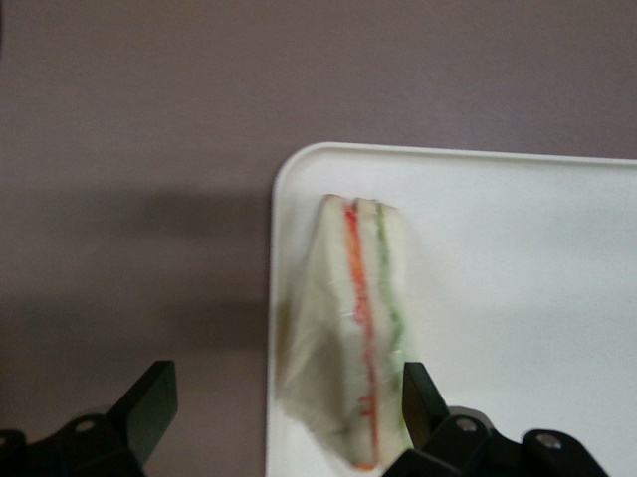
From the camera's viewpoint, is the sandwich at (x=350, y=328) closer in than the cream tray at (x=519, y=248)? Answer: Yes.
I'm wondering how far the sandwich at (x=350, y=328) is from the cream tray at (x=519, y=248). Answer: 141 mm.
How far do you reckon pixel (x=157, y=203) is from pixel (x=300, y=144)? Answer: 99 mm.
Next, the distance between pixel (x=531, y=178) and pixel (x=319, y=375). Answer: 183 mm.
